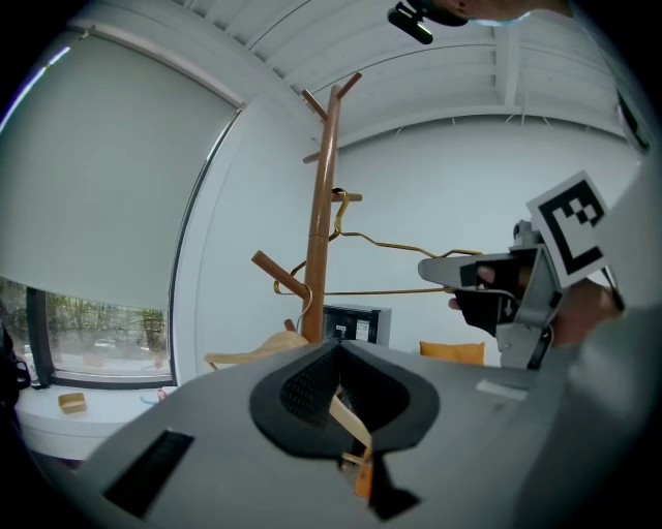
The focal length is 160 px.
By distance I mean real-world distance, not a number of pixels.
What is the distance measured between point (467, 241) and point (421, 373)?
1.219 m

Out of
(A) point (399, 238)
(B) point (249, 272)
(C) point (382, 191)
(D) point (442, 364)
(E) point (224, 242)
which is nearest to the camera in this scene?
(D) point (442, 364)

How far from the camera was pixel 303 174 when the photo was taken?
133.1cm

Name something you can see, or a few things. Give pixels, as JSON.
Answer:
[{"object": "wood strip", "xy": [347, 419]}]

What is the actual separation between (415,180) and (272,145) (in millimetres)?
1202

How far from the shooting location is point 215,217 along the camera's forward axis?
2.393 ft

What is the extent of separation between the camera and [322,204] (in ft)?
0.800

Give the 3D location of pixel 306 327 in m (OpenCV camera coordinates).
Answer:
(-0.038, 0.092, 0.215)

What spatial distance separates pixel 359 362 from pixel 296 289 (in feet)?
0.478

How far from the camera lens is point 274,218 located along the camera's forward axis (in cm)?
107.2

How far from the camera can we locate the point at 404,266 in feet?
3.562

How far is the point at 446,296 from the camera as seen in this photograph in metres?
0.900

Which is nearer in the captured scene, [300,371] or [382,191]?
[300,371]

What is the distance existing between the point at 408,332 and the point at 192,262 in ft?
4.487

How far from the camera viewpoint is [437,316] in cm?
90.5

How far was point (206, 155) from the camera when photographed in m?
0.787

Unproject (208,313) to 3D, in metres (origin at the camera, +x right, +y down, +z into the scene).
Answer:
(-0.660, 0.267, 0.679)

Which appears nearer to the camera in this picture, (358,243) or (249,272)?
(249,272)
